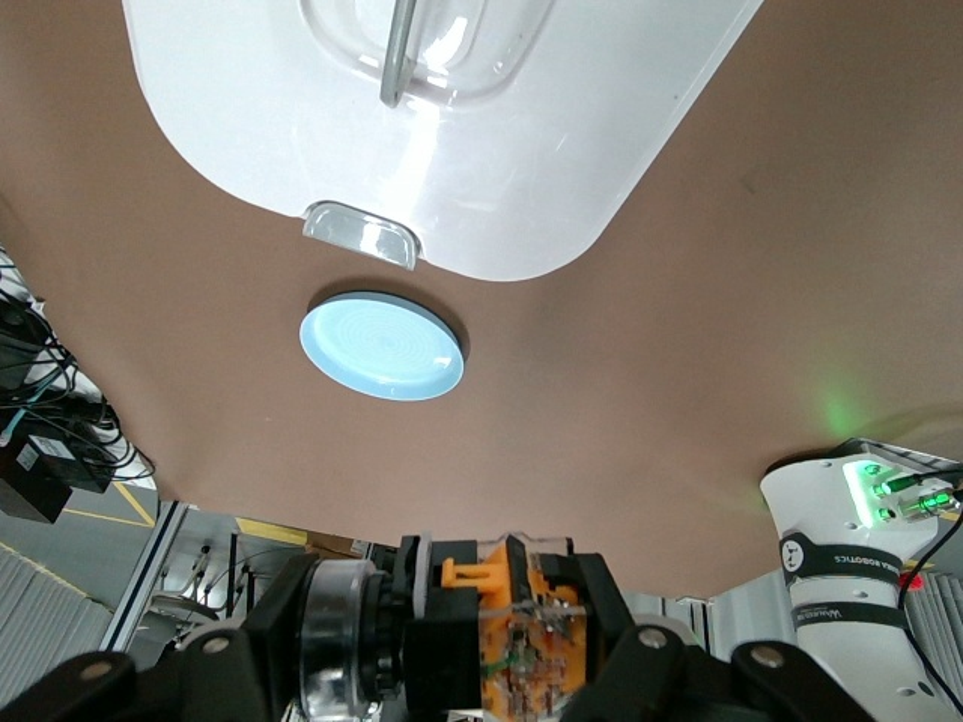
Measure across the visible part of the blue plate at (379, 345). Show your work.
Real span ≈ 18.1 cm
Edge pixels: (304, 319), (463, 372)
Span in pixels = √((463 - 304)² + (372 - 319)²) = 168 px
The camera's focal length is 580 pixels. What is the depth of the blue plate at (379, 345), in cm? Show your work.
Distance from the camera = focal length · real span / span in pixels = 580 · 18.1 / 168 = 62.5 cm
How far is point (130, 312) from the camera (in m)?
0.673
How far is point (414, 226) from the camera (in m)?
0.314
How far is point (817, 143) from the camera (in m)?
0.405
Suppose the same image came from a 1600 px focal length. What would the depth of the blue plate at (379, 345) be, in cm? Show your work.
Distance from the camera = focal length · real span / span in pixels = 1600 · 18.1 / 168 = 172.4 cm
